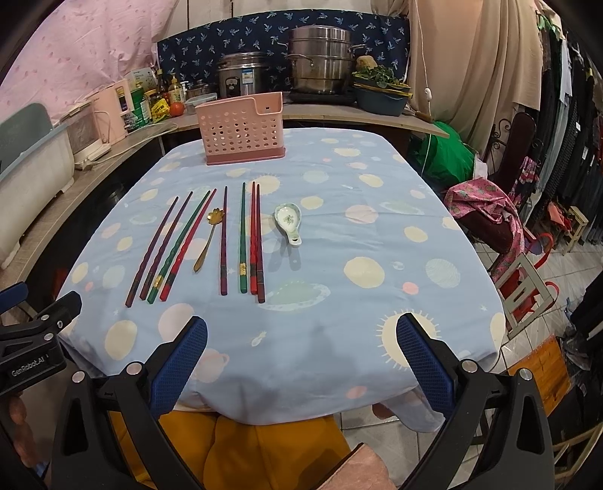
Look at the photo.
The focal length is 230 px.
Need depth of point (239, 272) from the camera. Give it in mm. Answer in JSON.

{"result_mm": 265}

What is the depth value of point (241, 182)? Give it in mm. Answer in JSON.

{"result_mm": 410}

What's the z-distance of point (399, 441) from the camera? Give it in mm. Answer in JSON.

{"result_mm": 610}

